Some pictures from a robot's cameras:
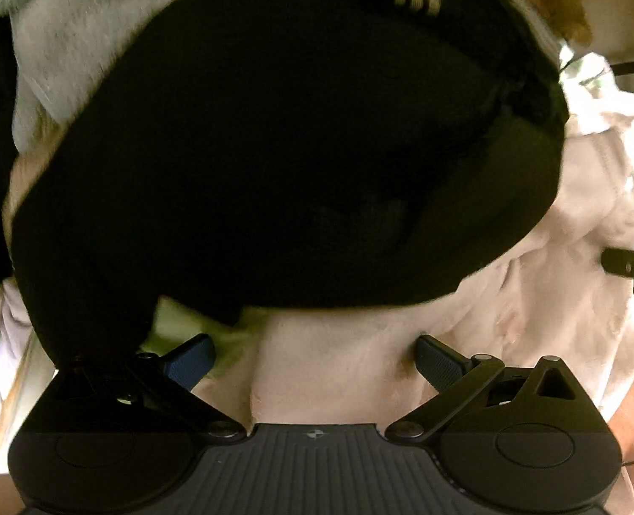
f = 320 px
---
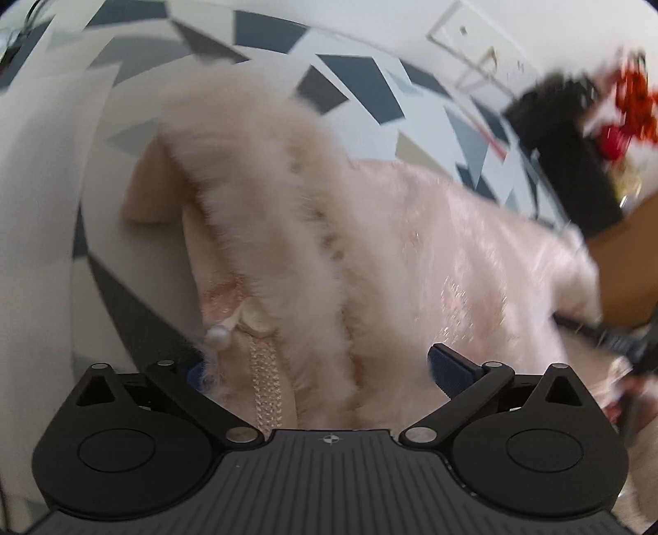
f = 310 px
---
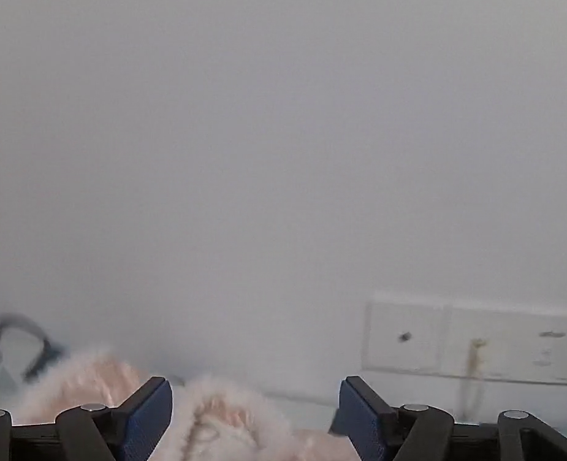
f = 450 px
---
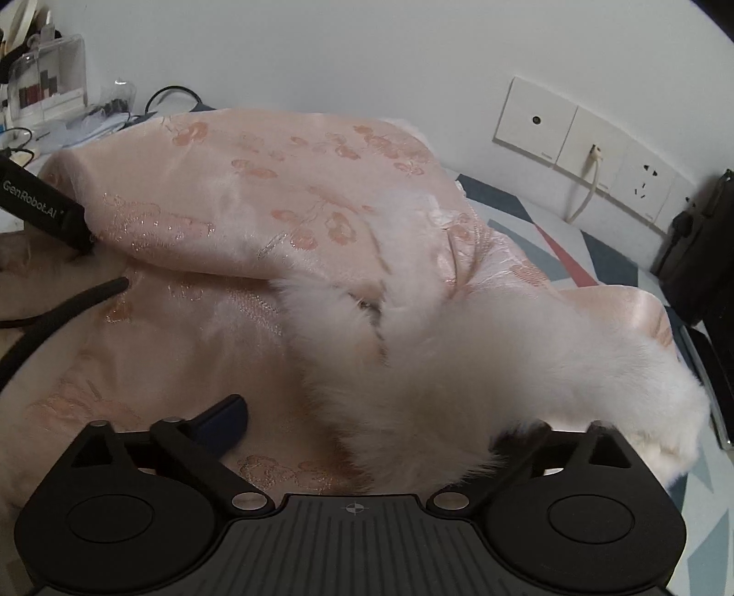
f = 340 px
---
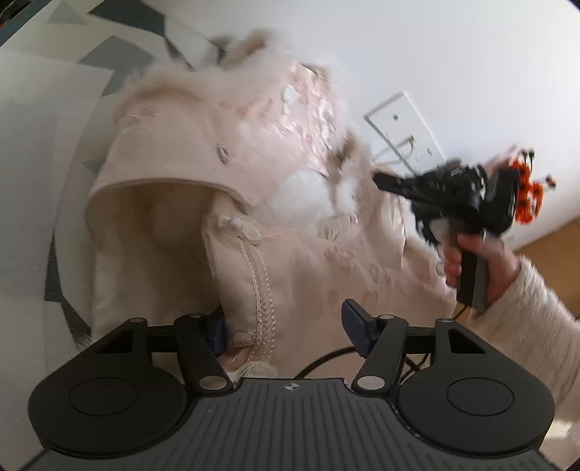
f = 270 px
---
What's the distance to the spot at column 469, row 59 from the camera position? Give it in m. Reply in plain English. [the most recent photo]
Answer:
The camera is 0.345 metres from the spot at column 469, row 59.
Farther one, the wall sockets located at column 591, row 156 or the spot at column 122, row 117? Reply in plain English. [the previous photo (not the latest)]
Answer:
The spot at column 122, row 117 is deeper.
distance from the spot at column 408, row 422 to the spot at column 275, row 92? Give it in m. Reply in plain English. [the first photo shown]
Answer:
The distance is about 0.109 metres.
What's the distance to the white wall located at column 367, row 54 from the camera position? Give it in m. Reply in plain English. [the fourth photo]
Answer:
Depth: 0.340 metres.
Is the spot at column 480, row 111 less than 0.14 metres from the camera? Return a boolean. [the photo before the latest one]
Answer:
False
